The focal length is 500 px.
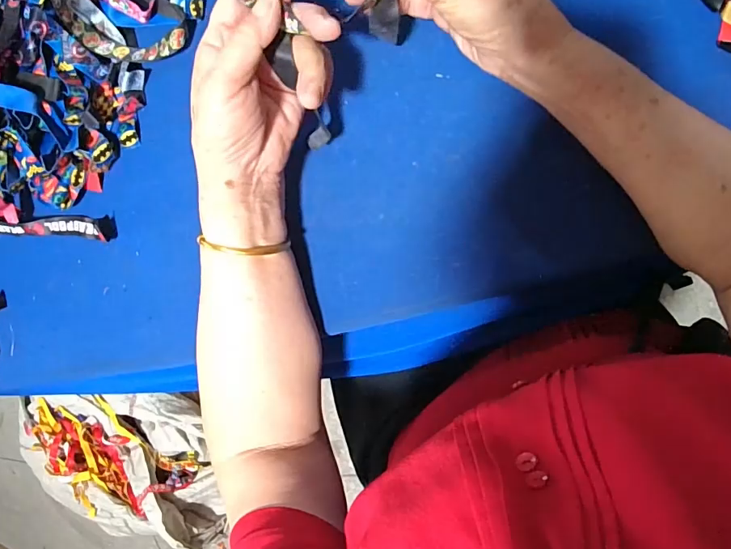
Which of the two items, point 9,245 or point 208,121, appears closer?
point 208,121

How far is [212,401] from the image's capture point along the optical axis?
1.158ft

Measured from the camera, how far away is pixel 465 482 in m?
0.255

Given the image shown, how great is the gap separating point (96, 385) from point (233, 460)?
0.210 m

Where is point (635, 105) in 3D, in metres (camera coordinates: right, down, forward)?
(0.154, -0.092, 0.239)

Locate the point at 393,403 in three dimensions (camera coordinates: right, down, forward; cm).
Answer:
(2.8, 12.5, 47.3)

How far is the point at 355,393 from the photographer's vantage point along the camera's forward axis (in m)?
0.491

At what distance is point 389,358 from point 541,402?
0.639 feet

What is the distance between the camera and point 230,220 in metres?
0.316

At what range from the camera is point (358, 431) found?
1.626 ft

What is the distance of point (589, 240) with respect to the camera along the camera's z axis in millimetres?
358

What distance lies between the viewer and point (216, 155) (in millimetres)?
287

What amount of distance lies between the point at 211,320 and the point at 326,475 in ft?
0.494

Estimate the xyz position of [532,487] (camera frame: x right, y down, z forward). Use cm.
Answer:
(9.1, 11.7, 24.4)

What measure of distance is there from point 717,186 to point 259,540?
36.5 centimetres

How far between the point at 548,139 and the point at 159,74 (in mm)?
323

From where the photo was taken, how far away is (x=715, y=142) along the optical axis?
237mm

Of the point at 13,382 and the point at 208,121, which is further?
the point at 13,382

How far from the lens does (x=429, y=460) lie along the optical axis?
283 mm

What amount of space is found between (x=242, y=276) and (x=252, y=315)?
2.8 centimetres
